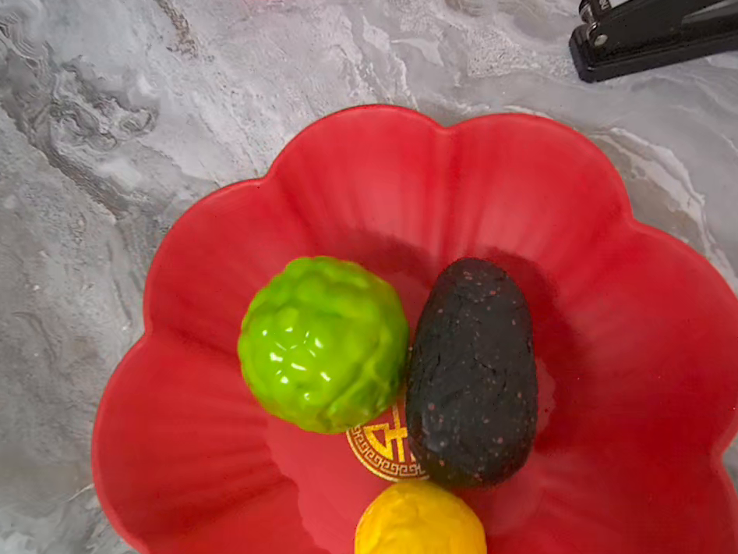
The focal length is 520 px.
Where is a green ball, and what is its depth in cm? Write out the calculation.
Position in the image: (322, 346)
Edge pixels: (241, 326), (406, 364)
Apparent span = √((406 - 241)² + (364 - 326)²) = 169 px
Physical span ≈ 6.7 cm
Depth = focal length × physical span / apparent span = 520 × 6.7 / 169 = 20.6 cm
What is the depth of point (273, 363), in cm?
20.1
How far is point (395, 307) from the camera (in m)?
0.209
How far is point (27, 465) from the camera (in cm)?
28.4
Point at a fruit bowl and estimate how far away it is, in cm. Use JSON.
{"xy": [661, 354], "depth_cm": 20.5}
